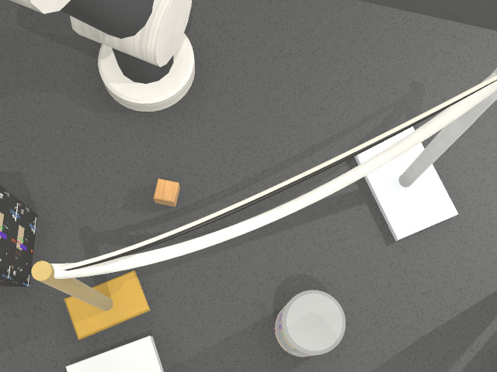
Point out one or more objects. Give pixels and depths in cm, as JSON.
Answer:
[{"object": "cube", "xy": [166, 192], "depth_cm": 79.4}]

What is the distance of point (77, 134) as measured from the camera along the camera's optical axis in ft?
2.751

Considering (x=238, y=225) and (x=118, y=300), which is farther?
(x=118, y=300)

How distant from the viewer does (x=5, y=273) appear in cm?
70.0

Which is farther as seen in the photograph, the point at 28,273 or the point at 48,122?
the point at 48,122

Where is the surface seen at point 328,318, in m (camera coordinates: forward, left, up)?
(0.663, -0.082, -0.136)

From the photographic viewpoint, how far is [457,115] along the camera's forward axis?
0.565 meters

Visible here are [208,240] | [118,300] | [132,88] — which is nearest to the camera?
[208,240]

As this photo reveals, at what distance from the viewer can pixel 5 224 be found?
2.272 feet

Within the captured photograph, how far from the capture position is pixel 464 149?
0.848m

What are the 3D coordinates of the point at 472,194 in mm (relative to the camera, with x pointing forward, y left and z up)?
(831, -289, -12)

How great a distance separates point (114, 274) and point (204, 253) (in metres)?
0.113

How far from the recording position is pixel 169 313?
780mm

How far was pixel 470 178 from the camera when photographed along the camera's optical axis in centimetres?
83.7

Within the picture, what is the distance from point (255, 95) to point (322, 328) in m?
0.340

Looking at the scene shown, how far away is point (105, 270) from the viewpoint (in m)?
0.569

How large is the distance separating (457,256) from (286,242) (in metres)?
0.215

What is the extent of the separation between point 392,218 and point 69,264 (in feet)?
1.412
